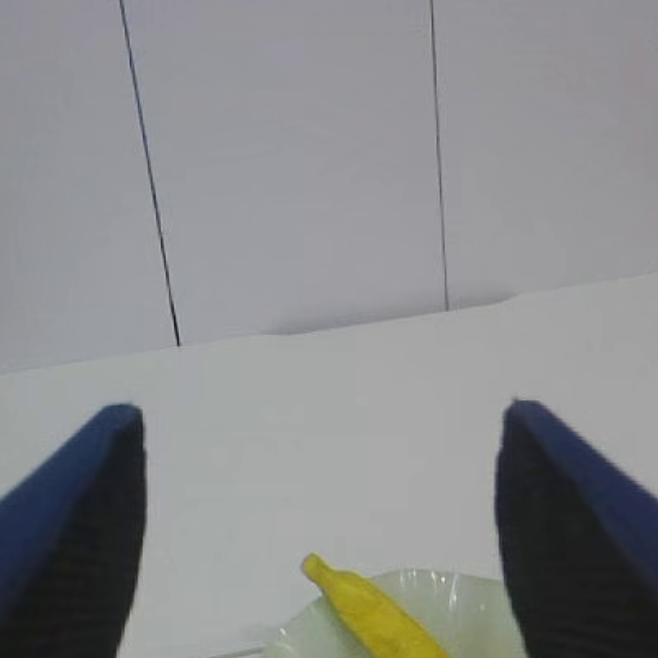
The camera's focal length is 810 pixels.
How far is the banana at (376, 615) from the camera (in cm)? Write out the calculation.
Actual size ~ 3.5 cm
Endpoints: (354, 638), (392, 600)
Size in pixels = sqrt((392 - 354)**2 + (638 - 600)**2) = 54 px
Distance = focal length * actual size / size in pixels = 810 * 3.5 / 54 = 52.5 cm
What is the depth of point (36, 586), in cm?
7.7
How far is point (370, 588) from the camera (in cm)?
54.9
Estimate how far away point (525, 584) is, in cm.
10.7
